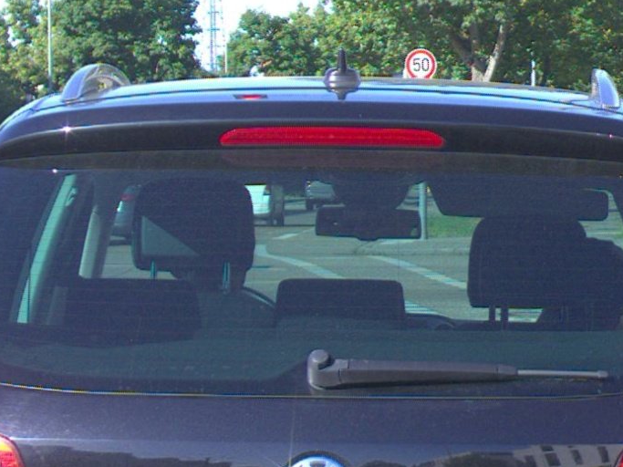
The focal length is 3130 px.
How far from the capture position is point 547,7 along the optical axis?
69037 mm

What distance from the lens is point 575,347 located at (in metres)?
4.80

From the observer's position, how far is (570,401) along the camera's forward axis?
15.5ft

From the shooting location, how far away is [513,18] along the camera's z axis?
3089 inches

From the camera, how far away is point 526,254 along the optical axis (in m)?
4.85

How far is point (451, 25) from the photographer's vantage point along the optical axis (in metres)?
68.9

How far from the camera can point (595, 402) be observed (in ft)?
15.5

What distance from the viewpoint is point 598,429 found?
479 cm
